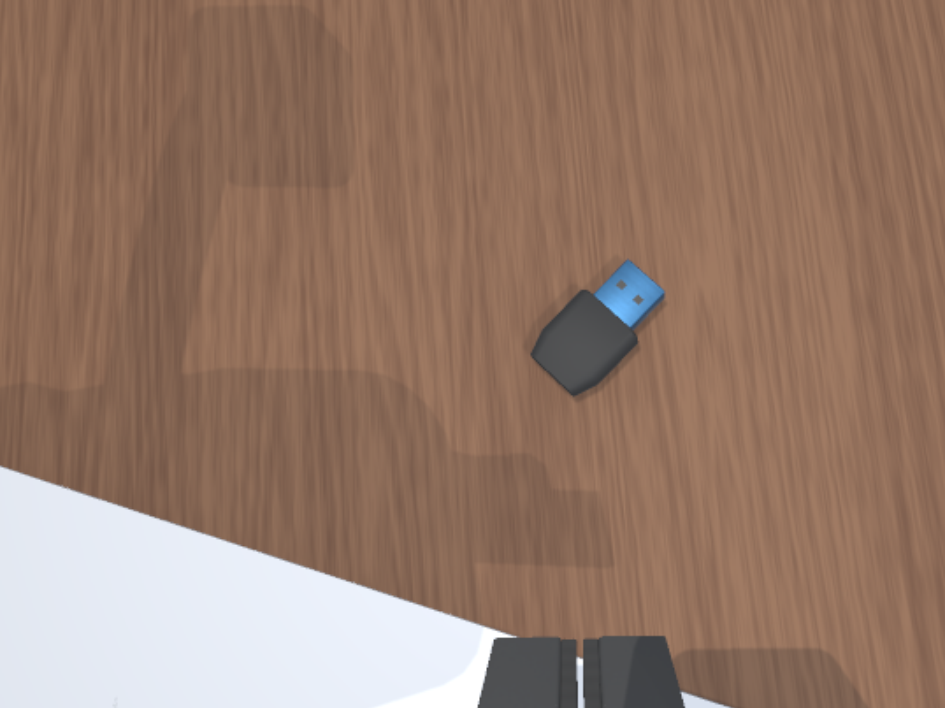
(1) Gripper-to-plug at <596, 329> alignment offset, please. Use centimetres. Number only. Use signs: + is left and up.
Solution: -0.4, 2.8
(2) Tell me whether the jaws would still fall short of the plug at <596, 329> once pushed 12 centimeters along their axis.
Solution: No
